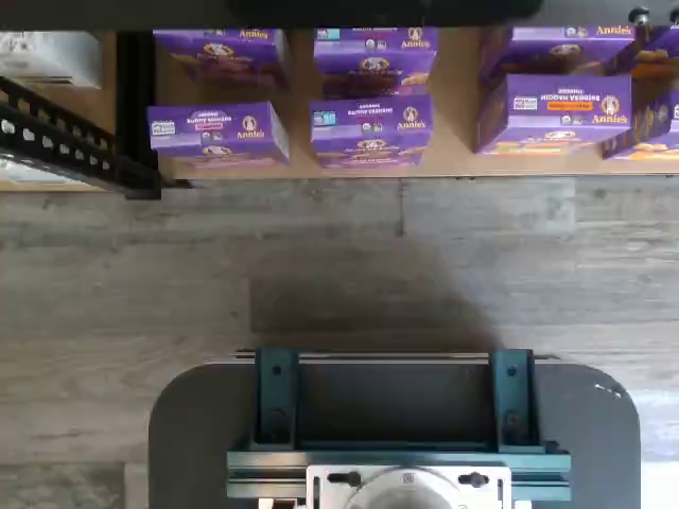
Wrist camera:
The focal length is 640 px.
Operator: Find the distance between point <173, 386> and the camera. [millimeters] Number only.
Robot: 672
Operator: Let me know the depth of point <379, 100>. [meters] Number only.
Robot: 0.723
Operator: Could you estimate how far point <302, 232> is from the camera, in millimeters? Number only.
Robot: 1008
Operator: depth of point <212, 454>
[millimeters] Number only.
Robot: 670
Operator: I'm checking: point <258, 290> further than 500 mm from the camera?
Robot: Yes.
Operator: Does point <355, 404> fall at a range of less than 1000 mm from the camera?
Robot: Yes.
